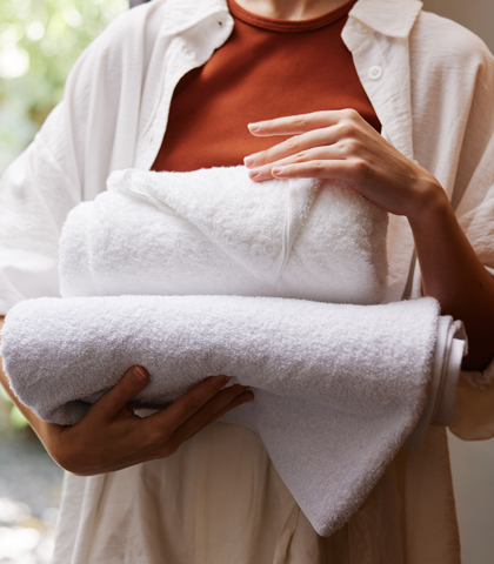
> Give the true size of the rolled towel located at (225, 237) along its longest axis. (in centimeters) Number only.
27.0
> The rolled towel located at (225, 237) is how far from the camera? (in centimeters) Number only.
60.6
